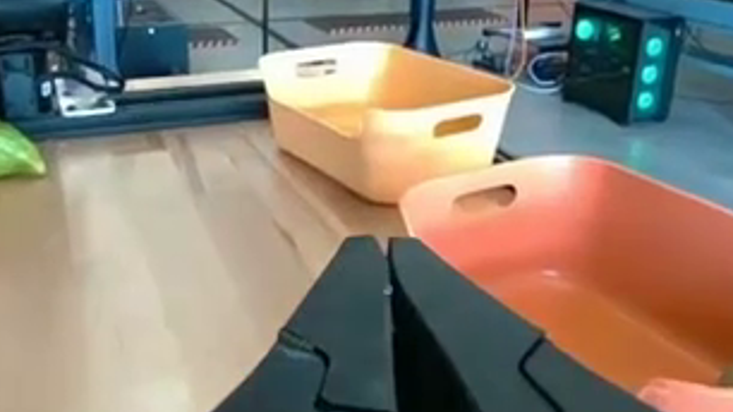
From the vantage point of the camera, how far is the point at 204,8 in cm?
436.0

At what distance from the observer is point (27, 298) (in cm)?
44.7

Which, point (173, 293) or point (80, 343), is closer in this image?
point (80, 343)

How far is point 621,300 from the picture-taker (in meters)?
0.456

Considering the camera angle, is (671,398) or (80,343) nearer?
(671,398)

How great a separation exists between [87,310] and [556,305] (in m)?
0.268

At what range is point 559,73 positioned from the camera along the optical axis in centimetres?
428.4

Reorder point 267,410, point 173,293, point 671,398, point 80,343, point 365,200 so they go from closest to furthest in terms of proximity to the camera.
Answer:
point 267,410 → point 671,398 → point 80,343 → point 173,293 → point 365,200

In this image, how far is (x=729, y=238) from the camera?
1.313 ft

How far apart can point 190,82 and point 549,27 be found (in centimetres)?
403.4

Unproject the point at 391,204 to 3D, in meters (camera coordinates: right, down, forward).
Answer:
(0.018, -0.002, 0.591)

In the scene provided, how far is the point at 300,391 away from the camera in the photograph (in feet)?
0.216

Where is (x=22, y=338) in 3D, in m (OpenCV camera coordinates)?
(-0.185, 0.071, 0.409)

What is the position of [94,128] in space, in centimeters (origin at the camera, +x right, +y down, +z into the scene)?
(-25.7, -7.3, 71.2)

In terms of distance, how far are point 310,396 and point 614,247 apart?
420 mm

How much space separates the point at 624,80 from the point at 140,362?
143.80 inches

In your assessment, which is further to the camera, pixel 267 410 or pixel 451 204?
pixel 451 204

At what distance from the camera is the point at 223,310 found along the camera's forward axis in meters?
0.444

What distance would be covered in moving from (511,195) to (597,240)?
5.8 cm

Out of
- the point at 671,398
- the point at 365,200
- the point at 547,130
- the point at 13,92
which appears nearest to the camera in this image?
the point at 671,398

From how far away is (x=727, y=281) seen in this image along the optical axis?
403mm

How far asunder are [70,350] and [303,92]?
38.3 cm

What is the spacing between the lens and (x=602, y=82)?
3860 millimetres
